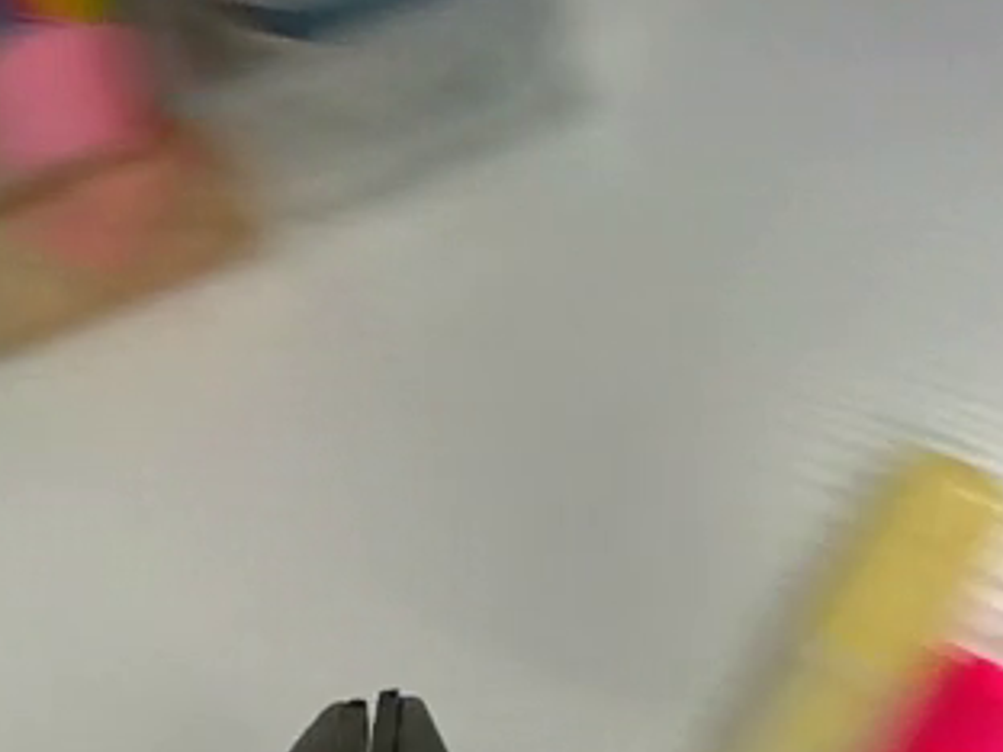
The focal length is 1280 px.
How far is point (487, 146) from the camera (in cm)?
27.8
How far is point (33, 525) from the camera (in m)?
0.299
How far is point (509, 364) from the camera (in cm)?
27.5
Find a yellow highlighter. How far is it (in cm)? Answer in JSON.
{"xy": [895, 596], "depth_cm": 23.3}
